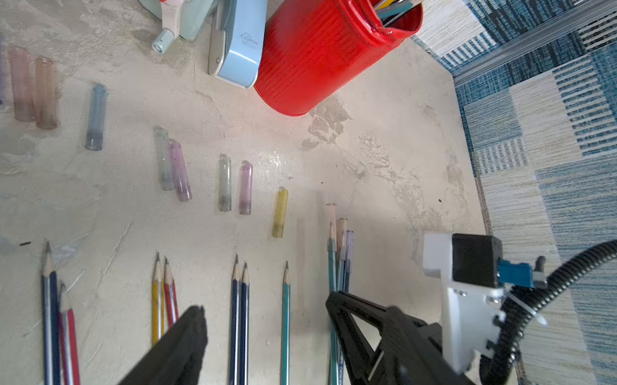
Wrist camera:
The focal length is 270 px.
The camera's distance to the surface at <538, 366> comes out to 24.0 inches.
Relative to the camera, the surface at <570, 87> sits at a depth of 23.4 inches.
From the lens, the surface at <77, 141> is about 7.3 inches away.
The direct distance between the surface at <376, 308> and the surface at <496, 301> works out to 3.8 inches.
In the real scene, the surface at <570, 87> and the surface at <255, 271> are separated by 30.1 inches, point to point.
